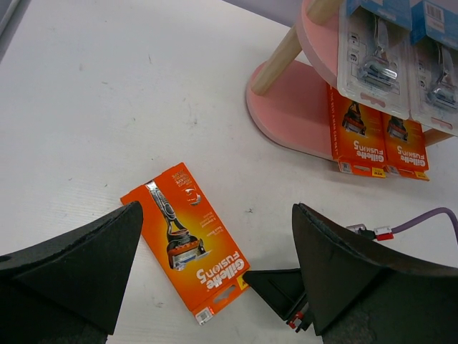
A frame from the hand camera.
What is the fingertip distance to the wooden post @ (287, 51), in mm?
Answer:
312 millimeters
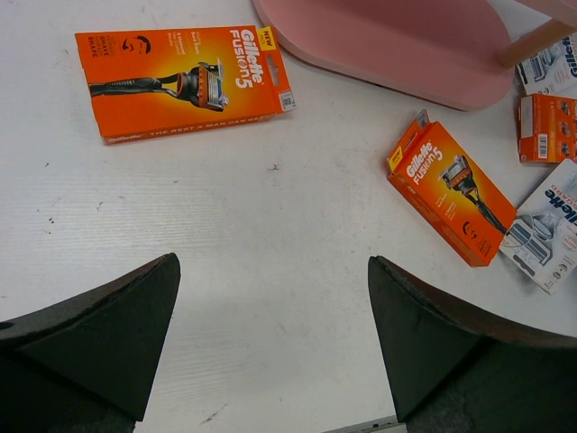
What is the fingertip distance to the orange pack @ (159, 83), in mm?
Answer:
266 millimeters
